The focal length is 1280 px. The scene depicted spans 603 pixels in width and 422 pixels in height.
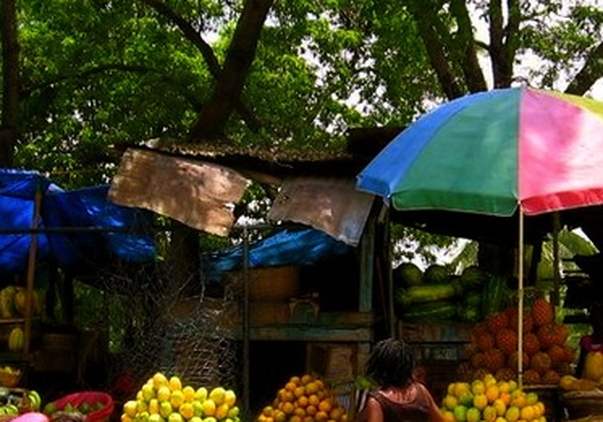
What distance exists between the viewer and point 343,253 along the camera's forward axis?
1211 centimetres

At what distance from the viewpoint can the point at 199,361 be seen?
10.9 meters

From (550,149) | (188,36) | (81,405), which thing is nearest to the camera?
(550,149)

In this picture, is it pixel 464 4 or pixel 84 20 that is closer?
pixel 464 4

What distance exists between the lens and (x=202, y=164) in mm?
11229

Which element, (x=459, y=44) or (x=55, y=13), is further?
(x=55, y=13)

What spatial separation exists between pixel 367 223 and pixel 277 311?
3.70 ft

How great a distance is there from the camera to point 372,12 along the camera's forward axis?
18.6 meters

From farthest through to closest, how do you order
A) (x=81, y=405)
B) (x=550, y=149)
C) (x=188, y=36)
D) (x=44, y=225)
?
1. (x=188, y=36)
2. (x=44, y=225)
3. (x=81, y=405)
4. (x=550, y=149)

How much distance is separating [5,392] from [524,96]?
4.77 m

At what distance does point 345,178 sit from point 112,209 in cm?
316

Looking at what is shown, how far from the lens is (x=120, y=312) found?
475 inches

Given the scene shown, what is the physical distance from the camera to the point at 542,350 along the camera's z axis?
9.01 meters

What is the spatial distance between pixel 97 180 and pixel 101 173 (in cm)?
12

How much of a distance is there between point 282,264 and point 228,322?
2.83ft

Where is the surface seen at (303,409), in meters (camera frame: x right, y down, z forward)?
(0.01, 1.42, 9.09)

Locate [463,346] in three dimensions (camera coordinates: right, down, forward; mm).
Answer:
(1462, 1228, 11522)

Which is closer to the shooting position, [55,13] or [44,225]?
[44,225]

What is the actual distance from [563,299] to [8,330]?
19.9ft

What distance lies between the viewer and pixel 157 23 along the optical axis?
63.9 ft

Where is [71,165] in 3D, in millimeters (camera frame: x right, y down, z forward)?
(-3397, -667, 19097)

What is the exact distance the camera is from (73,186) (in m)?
19.1

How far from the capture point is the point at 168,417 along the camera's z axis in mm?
8224
